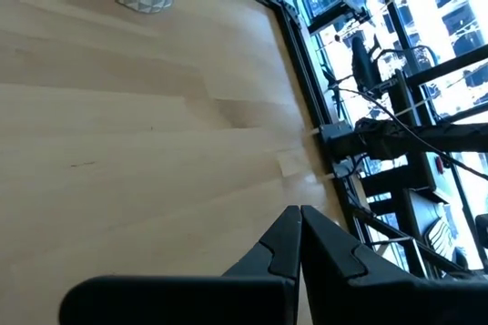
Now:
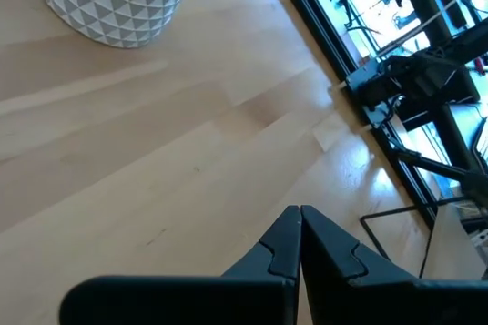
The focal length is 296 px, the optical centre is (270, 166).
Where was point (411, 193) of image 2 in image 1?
hidden
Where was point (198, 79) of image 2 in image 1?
[181, 60]
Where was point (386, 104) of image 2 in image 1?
[351, 160]
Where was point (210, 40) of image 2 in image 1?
[205, 40]
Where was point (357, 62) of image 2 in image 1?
[332, 118]
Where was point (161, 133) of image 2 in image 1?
[128, 82]
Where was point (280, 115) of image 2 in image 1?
[250, 126]
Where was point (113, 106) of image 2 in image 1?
[90, 39]
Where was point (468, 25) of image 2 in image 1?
[431, 124]
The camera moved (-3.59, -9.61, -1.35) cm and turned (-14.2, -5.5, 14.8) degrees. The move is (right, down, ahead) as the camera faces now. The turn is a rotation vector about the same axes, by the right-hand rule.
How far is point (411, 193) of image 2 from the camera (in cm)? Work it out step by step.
In image 1: hidden, so can't triangulate
Depth by eye ≈ 67.9 cm
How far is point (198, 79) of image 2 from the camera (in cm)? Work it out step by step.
In image 1: (181, 60)
Lens distortion: small
Corrected for the turn = (181, 60) rotated by (14.2, 5.5, -14.8) degrees = (167, 0)
Disparity in y = 0 − 79 = -79 px
Pixels from centre = 0 − 166 = -166 px
Depth = (focal length × move down − pixels from centre × move ahead) ÷ disparity = (296 × (-9.61) − (-166) × (-1.35)) ÷ (-79) = (-2844.56 − 224.1) ÷ (-79) = -3068.66 ÷ (-79) = 38.8 cm
